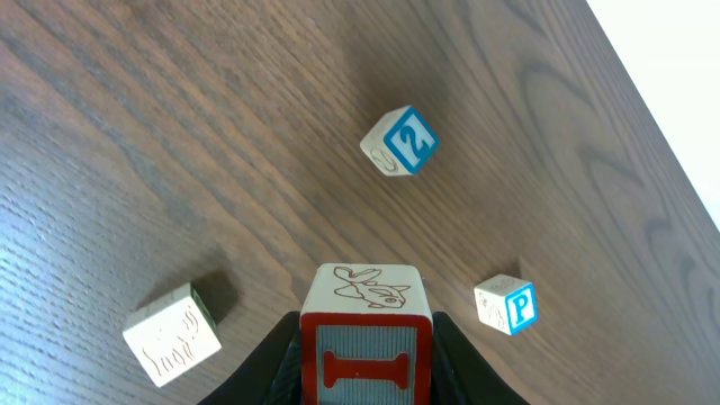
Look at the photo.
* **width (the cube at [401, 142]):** 4 cm
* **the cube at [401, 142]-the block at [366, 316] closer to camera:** the block
